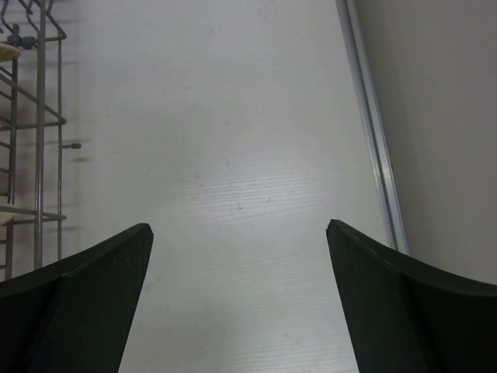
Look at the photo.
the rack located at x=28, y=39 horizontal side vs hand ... left
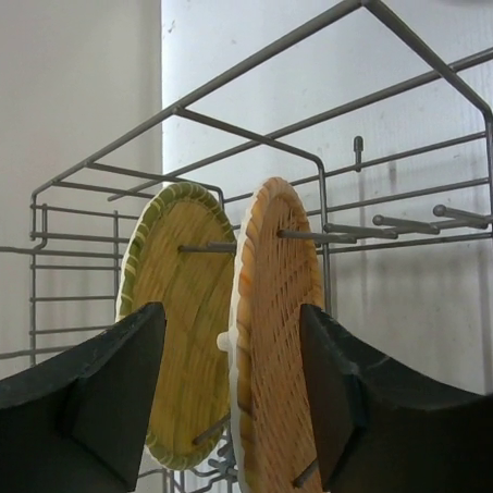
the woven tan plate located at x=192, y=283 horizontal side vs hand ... left
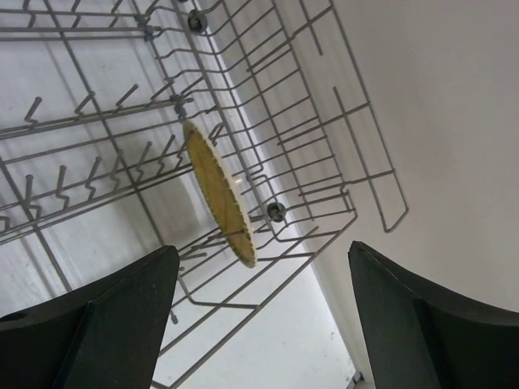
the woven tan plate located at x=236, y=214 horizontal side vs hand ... left
